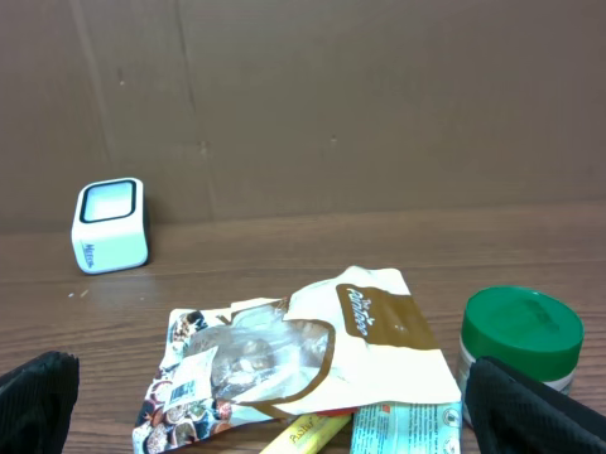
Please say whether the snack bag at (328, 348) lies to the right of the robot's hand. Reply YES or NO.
YES

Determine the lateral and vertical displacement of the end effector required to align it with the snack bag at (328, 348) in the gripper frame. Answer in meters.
right by 0.037 meters and down by 0.118 meters

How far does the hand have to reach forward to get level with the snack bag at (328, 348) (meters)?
0.143 meters

